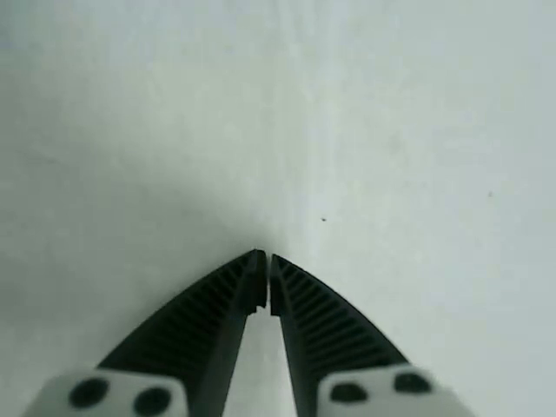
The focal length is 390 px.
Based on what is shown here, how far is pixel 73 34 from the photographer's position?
0.345 feet

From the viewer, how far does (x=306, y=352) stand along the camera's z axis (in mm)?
88

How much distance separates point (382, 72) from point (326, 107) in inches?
0.81

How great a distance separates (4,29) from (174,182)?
5.9cm

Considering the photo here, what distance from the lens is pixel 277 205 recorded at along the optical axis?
0.121 m

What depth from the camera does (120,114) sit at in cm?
11.0

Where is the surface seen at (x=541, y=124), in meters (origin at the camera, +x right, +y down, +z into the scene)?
(0.085, -0.028, 0.131)

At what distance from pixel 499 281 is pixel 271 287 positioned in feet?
0.266

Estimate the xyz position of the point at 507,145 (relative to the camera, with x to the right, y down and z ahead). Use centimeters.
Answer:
(7.3, -2.1, 13.0)

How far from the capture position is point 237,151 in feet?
0.383

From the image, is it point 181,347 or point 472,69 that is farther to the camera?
point 472,69

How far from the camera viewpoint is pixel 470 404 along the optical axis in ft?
0.471

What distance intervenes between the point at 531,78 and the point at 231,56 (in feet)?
0.318

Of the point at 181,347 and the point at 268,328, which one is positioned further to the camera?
the point at 268,328

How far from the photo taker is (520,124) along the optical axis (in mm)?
130

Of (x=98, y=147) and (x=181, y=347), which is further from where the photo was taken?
(x=98, y=147)

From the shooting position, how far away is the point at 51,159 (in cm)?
10.9

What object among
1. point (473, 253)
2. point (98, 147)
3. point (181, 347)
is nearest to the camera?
point (181, 347)

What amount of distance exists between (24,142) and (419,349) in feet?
0.454

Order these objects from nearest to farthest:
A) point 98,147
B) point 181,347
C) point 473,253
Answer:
point 181,347 < point 98,147 < point 473,253

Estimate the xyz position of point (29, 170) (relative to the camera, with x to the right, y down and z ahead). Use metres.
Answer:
(-0.071, -0.011, 0.109)

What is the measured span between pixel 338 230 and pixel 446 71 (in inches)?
2.37

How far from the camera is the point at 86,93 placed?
108mm
